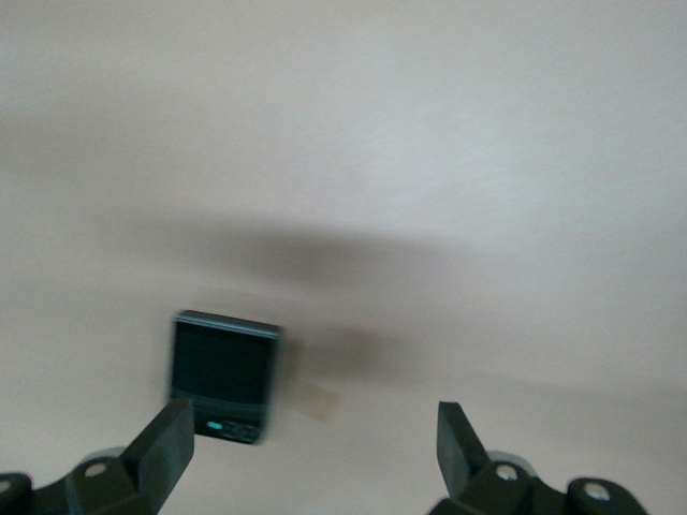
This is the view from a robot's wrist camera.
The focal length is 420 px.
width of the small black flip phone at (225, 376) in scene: 69 millimetres.
